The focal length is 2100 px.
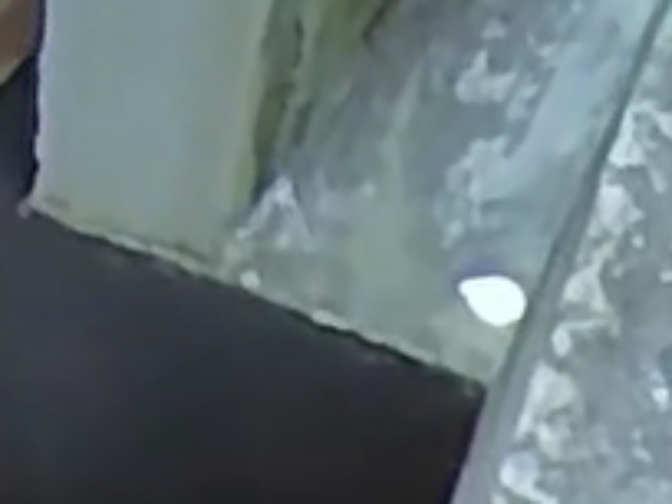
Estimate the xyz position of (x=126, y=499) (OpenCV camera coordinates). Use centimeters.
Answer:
(-7.9, 9.3, 79.1)

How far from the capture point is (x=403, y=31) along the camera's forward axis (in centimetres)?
82.5

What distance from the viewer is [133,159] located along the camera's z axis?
2.307 feet

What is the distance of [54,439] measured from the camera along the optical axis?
785 millimetres

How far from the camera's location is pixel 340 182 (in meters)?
0.76

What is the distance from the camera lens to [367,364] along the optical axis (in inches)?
28.08

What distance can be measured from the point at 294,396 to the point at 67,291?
0.291 feet

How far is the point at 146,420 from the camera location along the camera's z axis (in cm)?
76.9

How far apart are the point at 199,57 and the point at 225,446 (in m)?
0.16

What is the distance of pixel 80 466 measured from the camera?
2.584 ft

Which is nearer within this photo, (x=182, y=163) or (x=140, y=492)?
(x=182, y=163)

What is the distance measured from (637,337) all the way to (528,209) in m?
0.72

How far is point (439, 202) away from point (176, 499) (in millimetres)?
148

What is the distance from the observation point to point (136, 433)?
0.77 metres

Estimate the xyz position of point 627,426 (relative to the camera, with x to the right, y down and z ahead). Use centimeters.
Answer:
(19.0, 11.4, 141.6)

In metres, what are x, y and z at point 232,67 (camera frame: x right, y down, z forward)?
(-0.033, -0.059, 0.671)

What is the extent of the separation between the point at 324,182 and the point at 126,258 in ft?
0.26

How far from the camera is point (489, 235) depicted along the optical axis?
0.75 m

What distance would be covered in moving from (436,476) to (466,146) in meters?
0.13
